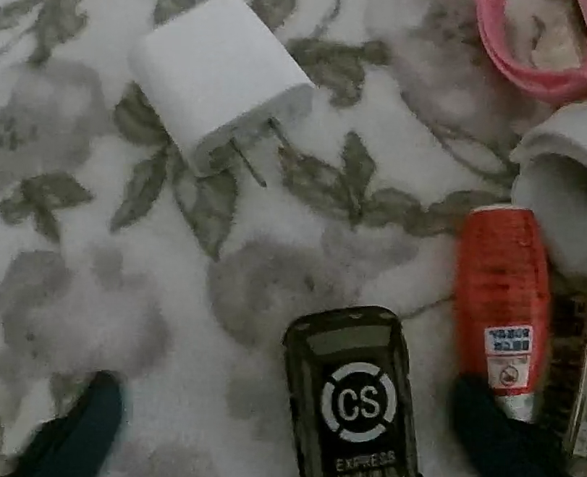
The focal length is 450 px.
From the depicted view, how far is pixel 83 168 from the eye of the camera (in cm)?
13.5

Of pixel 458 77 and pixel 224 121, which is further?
pixel 458 77

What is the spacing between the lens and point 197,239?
13.0 centimetres

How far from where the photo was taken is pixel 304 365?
4.03 inches

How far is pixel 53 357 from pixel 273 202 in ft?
0.28

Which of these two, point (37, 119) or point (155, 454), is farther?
point (37, 119)

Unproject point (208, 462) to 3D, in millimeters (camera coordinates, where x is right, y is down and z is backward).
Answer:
(-25, 65, -116)

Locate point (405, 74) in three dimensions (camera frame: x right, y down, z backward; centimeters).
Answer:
(3.8, -5.5, -14.0)

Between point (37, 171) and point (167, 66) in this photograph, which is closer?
point (167, 66)

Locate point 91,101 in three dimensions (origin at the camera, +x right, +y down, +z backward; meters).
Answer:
(-0.071, -0.049, -0.140)

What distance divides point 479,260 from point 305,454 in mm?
68

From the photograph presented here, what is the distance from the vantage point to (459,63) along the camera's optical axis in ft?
0.46

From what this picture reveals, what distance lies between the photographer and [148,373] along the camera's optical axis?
122 millimetres

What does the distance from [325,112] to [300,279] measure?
0.175 ft

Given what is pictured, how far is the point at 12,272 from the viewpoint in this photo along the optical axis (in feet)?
0.42

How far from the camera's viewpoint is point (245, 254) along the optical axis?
12.9 centimetres

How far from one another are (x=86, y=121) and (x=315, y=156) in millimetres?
80

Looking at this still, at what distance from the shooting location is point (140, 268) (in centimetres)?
12.8

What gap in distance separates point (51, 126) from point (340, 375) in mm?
128

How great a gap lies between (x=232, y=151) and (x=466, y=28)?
9.9 centimetres

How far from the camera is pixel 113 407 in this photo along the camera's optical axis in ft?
0.34
